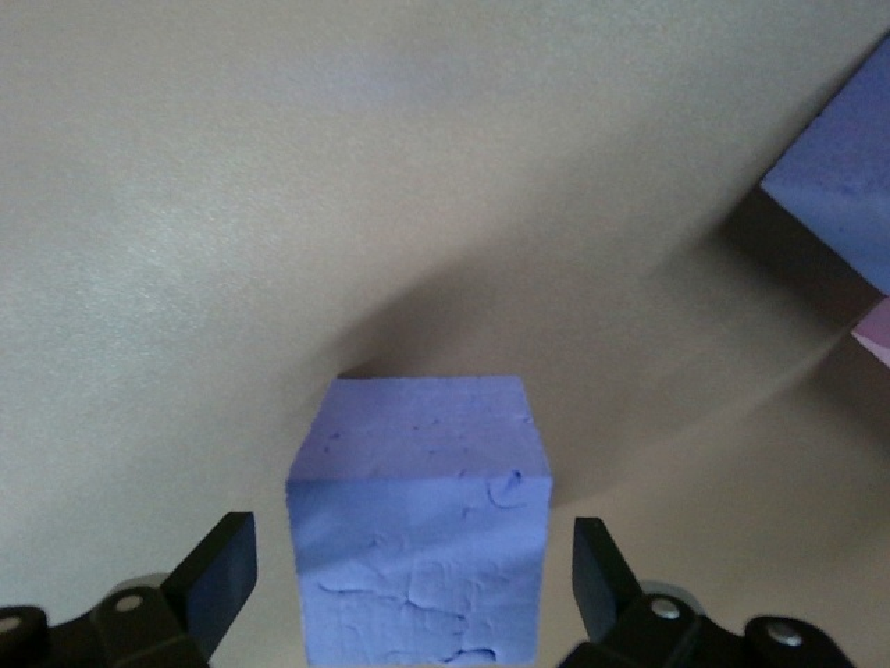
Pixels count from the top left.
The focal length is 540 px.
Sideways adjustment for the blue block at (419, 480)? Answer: 4 millimetres right
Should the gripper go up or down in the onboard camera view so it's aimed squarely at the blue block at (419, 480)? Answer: up
